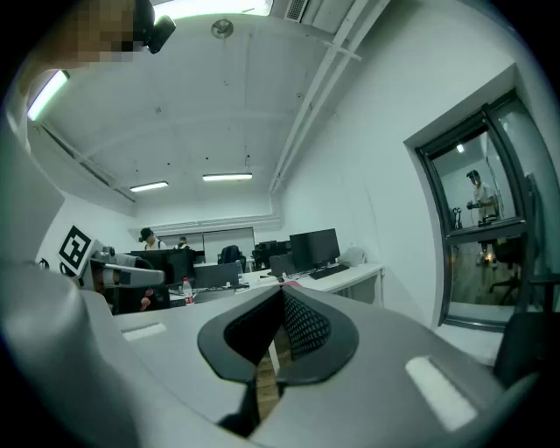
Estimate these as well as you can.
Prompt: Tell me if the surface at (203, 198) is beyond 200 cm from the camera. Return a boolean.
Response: True

